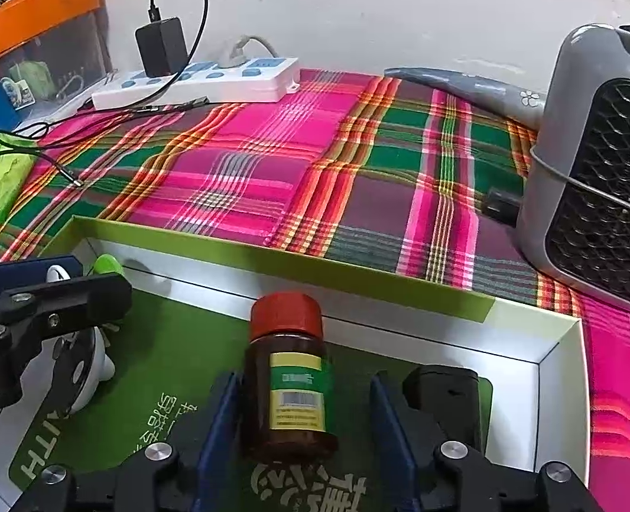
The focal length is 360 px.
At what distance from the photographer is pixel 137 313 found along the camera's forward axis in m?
0.158

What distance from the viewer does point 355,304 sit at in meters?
0.140

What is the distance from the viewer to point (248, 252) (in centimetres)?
13.9

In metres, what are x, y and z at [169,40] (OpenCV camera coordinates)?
(-0.155, -0.241, 0.326)

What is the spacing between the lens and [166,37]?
32.1 cm

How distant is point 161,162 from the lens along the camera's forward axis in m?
0.245

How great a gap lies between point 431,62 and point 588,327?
1.400 feet

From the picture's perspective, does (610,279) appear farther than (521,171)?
No

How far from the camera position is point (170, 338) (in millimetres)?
148

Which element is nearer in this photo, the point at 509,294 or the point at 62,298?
the point at 62,298

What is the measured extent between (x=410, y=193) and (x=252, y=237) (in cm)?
9.2

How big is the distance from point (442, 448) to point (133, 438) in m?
0.113

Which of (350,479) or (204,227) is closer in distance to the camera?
(350,479)

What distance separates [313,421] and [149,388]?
0.077 m

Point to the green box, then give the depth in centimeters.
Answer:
(363,282), 13.1 centimeters

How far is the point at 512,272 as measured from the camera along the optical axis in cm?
16.6

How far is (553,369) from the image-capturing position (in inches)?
4.57

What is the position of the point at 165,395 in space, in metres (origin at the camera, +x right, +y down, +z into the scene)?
(-0.060, 0.055, 0.129)
